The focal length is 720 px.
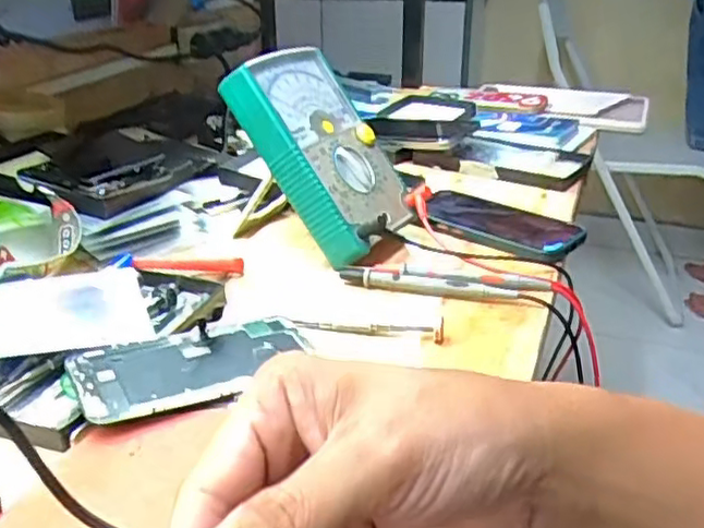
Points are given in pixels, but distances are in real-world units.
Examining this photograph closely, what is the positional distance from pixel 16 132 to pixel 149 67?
0.262m

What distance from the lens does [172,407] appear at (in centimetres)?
38.1

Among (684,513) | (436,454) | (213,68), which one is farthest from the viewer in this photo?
(213,68)

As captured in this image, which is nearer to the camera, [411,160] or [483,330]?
[483,330]

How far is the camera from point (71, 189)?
0.560 meters

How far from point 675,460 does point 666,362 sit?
1.692 metres

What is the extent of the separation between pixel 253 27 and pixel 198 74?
0.766 ft

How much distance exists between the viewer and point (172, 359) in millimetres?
416

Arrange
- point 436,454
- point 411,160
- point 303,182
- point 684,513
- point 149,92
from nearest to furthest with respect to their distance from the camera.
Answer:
point 436,454 < point 684,513 < point 303,182 < point 411,160 < point 149,92

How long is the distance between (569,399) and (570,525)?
0.136 feet

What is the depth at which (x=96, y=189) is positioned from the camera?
0.552 meters

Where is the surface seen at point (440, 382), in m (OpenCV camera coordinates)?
(0.027, 0.036, 0.218)

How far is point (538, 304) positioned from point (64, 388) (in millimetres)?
313

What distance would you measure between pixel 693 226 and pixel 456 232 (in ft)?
6.482

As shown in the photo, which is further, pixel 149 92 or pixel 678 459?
pixel 149 92

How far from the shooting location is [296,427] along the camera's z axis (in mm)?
218

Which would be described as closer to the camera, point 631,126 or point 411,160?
point 411,160

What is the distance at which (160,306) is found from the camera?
1.598 feet

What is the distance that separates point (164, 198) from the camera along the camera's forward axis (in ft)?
1.936

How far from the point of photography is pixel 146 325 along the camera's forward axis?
1.455 ft

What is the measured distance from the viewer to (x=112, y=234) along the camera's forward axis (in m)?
0.550

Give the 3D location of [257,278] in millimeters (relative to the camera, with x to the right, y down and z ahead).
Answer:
(-78, 12, 595)

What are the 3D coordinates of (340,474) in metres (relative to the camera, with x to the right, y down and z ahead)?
(-0.003, 0.055, 0.190)
